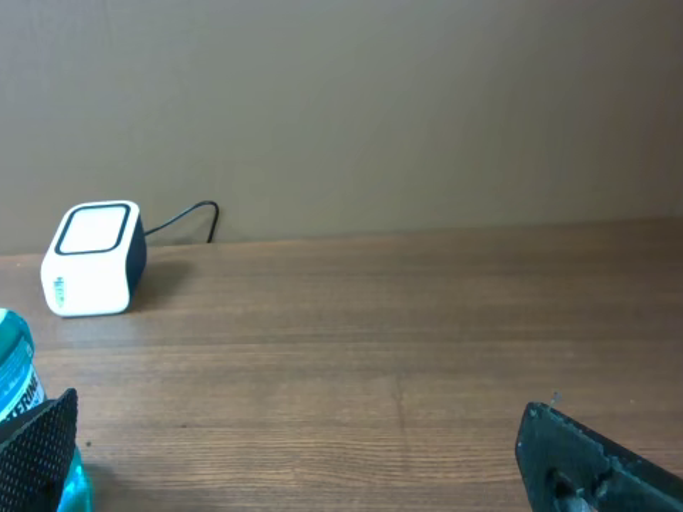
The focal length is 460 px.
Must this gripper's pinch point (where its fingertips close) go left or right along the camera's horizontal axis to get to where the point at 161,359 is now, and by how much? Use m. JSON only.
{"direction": "left", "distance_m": 0.152}

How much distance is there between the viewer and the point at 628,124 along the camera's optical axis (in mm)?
600

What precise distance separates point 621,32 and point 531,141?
144 mm

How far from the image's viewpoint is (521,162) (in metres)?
0.613

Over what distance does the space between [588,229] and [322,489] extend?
20.26 inches

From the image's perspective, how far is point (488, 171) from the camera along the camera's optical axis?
2.017 feet

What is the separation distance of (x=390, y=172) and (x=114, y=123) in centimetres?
35.5

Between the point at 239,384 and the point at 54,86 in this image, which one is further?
the point at 54,86

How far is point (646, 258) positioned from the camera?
1.828 feet

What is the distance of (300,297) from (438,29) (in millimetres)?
341

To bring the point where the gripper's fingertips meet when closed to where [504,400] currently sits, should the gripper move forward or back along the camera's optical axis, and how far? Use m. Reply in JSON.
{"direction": "forward", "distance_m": 0.262}

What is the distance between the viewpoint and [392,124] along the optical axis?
57.8 cm

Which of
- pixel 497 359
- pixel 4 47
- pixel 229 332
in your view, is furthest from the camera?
pixel 4 47

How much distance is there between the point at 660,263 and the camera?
0.546 m

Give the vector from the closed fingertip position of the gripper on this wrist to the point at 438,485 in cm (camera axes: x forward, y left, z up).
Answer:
(19.5, -6.9, -10.6)

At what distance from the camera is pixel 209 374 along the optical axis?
382 mm

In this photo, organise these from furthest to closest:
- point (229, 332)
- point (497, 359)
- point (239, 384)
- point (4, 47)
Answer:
point (4, 47)
point (229, 332)
point (497, 359)
point (239, 384)

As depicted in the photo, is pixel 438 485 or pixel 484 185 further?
pixel 484 185

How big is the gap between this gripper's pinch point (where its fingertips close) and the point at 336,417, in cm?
26.0

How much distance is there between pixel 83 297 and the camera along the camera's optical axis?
0.453 m

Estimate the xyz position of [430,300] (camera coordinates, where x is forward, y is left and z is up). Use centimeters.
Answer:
(48.1, -8.9, -4.6)

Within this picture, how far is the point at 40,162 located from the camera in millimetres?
565

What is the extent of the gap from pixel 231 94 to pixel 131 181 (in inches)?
6.98

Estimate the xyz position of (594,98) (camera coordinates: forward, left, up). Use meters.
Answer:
(0.582, -0.301, 0.189)

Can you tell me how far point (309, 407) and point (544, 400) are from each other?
0.173 meters

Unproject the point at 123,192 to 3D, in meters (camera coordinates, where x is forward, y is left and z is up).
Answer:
(0.591, 0.292, 0.085)

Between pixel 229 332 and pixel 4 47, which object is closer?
pixel 229 332
